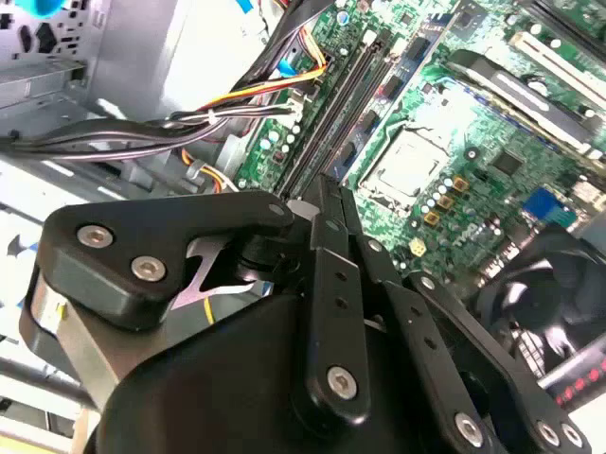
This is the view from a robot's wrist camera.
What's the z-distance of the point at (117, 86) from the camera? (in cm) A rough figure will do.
24 centimeters
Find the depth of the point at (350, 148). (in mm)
233 millimeters
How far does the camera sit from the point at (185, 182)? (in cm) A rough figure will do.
26 centimeters
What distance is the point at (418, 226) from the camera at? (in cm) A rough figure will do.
26 centimeters
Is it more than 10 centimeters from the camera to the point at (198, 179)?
yes
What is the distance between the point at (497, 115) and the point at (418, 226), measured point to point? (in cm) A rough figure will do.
8 centimeters
